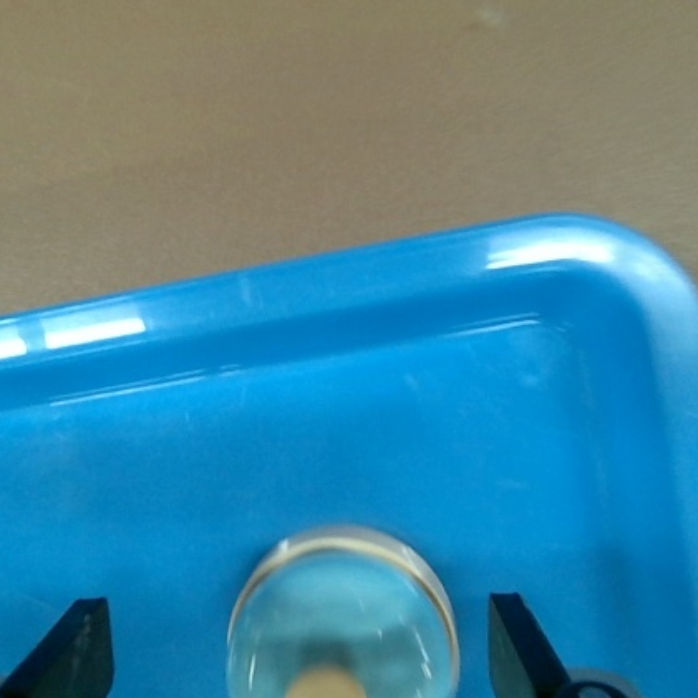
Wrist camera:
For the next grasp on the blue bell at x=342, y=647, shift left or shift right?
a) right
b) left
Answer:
a
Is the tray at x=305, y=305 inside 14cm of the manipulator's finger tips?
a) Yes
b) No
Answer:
a
